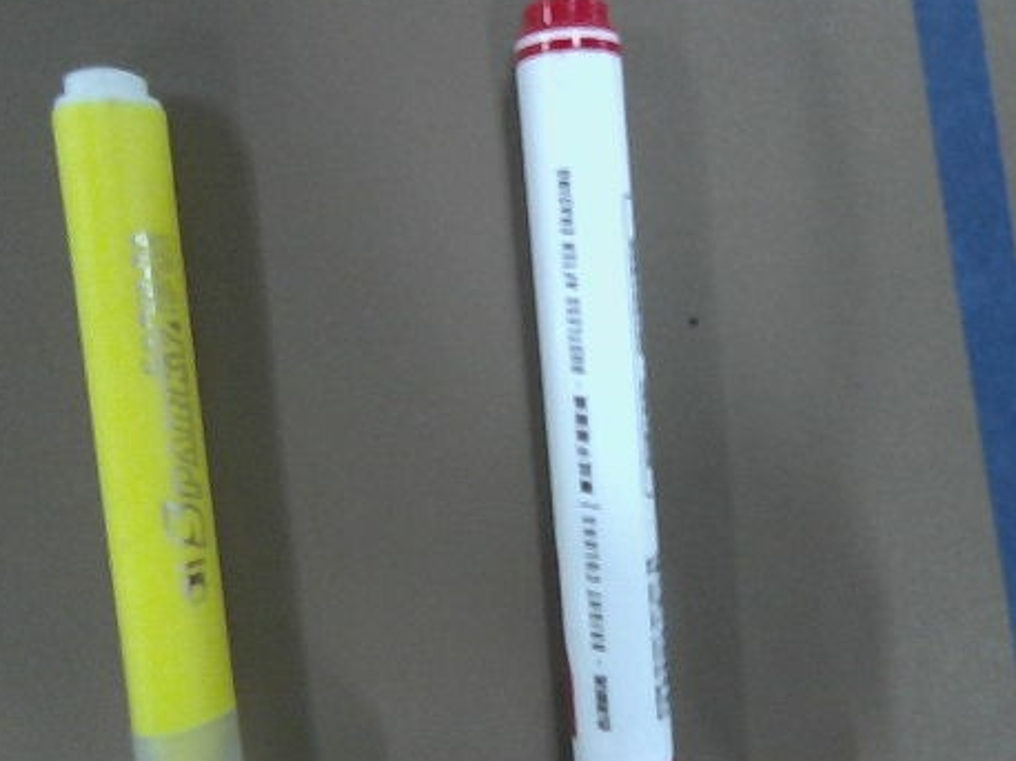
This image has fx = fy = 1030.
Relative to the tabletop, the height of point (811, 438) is 0 millimetres.
